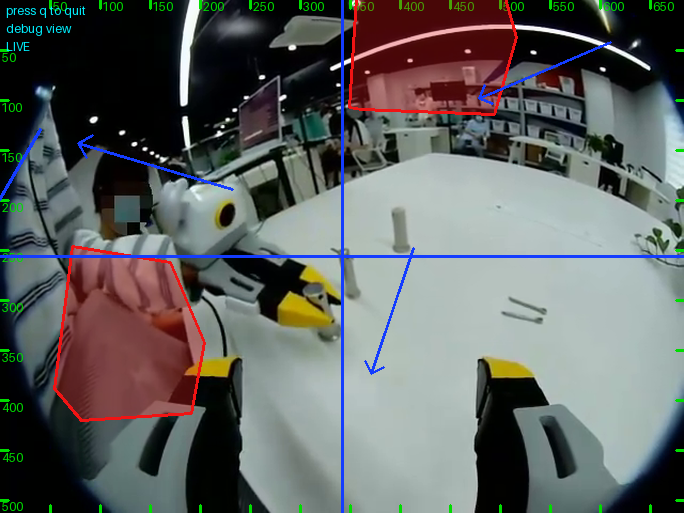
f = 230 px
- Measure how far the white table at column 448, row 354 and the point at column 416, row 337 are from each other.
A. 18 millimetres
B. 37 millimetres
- B. 37 millimetres
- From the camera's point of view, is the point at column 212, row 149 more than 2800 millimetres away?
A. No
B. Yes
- B. Yes
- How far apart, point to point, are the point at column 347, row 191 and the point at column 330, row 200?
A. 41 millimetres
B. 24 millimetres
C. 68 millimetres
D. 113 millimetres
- C. 68 millimetres
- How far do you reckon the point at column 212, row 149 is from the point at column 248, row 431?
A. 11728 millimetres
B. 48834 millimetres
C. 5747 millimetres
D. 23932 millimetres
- C. 5747 millimetres
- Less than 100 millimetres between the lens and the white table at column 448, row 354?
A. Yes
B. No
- B. No
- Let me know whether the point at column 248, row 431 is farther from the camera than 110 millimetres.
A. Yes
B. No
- A. Yes
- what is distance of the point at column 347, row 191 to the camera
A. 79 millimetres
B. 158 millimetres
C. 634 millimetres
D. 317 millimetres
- C. 634 millimetres
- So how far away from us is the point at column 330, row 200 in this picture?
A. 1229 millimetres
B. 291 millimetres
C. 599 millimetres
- C. 599 millimetres
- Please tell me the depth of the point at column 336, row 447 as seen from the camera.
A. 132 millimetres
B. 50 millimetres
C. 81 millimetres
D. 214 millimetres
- A. 132 millimetres
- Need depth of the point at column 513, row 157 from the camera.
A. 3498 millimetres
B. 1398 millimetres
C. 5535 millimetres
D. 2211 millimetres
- D. 2211 millimetres
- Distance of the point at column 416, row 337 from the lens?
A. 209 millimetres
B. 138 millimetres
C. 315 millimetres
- A. 209 millimetres
